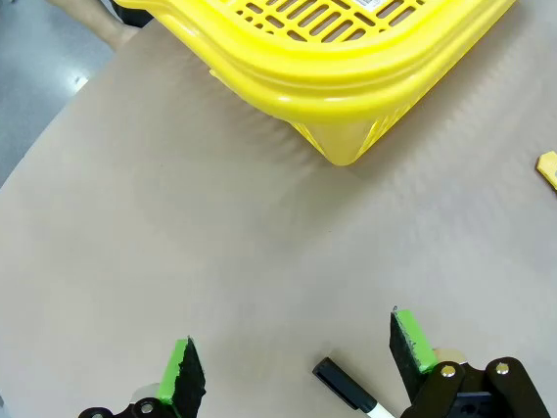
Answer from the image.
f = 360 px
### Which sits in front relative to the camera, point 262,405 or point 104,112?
point 262,405

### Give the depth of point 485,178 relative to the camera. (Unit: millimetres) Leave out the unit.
230

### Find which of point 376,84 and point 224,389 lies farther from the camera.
point 224,389

